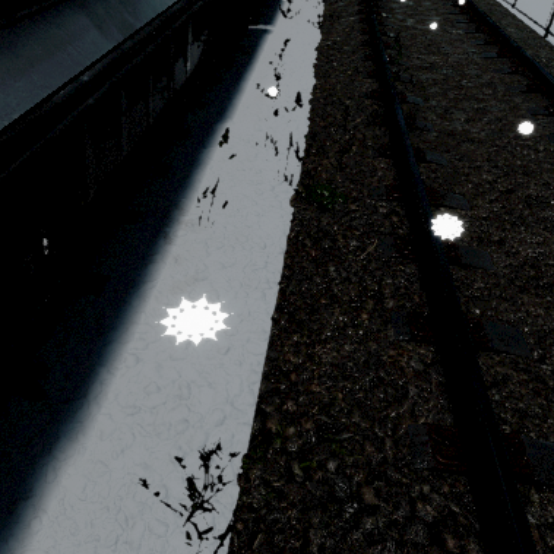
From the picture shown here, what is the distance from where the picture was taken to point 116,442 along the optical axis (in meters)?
2.29

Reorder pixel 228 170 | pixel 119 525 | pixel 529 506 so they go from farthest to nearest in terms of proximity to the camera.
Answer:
pixel 228 170 > pixel 529 506 > pixel 119 525

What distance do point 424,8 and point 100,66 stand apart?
9608 mm

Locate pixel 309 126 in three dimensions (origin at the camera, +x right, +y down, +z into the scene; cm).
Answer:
(36, -169, 502)

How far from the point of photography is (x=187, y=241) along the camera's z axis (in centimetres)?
333

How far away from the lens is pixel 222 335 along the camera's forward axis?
285cm

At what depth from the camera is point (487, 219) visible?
149 inches

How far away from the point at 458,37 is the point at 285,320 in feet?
23.6

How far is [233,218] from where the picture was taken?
11.8ft

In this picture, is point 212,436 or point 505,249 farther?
point 505,249

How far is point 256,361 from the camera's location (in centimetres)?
276

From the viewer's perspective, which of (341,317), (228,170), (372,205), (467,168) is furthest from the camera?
(467,168)

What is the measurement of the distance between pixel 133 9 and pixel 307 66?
14.9 feet

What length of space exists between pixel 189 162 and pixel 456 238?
7.60 feet

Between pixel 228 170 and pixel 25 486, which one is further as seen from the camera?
pixel 228 170

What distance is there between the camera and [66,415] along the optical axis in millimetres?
2319

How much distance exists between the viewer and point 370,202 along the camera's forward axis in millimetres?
3846

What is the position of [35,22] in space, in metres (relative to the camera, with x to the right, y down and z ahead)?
(-0.95, -1.00, 1.70)

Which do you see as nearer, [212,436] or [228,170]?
[212,436]

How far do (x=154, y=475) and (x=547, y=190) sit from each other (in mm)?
3901

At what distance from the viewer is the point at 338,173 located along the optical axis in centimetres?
423

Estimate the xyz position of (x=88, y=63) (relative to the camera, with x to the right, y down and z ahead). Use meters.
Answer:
(-0.82, -0.93, 1.90)

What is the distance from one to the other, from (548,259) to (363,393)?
1.91 m
